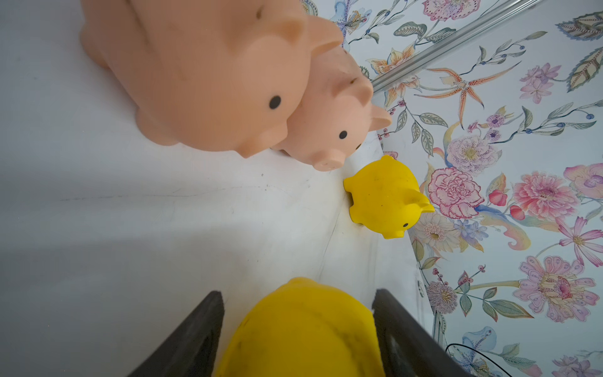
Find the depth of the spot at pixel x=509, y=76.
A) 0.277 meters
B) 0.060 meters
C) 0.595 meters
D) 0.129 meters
C)
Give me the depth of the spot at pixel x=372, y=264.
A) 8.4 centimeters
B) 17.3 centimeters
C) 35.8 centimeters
C)
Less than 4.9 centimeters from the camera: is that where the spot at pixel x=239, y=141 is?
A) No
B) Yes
A)
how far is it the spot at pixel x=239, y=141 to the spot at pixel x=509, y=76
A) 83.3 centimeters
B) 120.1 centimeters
A)
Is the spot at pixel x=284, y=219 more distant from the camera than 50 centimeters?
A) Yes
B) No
B)
